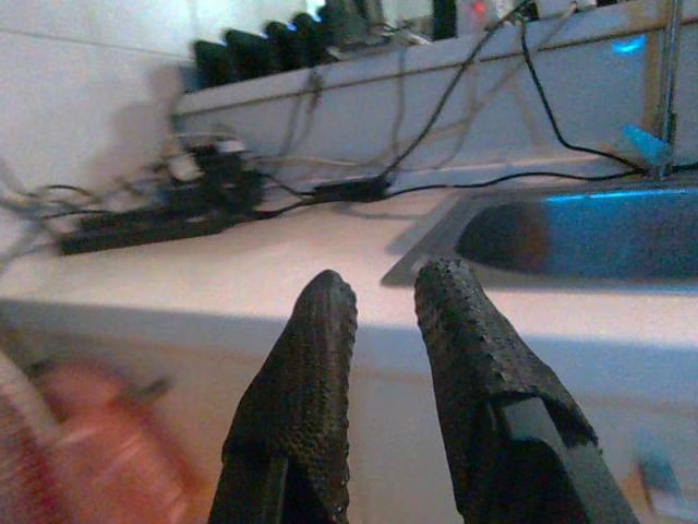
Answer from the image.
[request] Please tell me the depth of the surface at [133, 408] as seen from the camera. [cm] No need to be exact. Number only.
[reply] 41
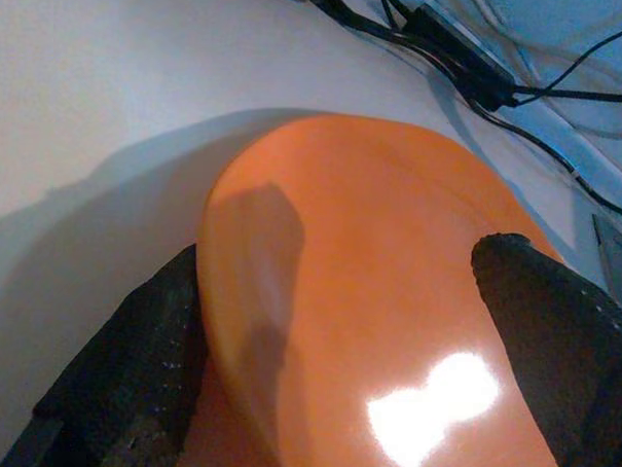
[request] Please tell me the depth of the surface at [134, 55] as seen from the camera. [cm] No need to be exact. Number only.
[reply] 17
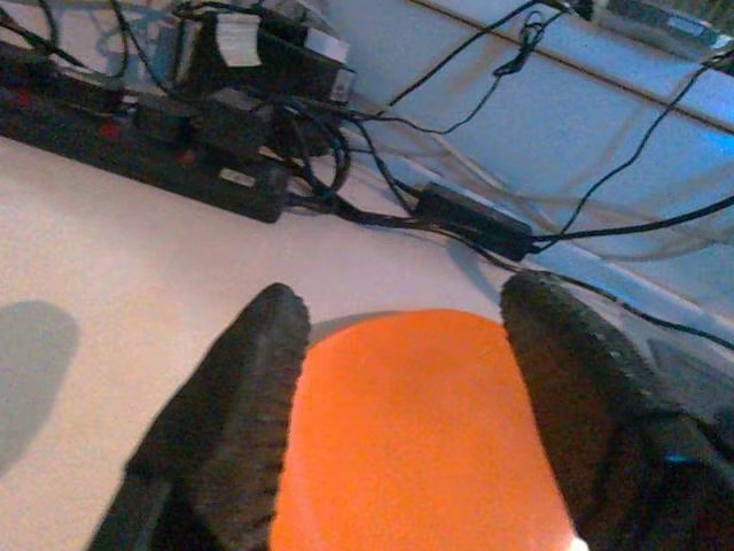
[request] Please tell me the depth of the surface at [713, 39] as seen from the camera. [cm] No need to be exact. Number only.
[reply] 39
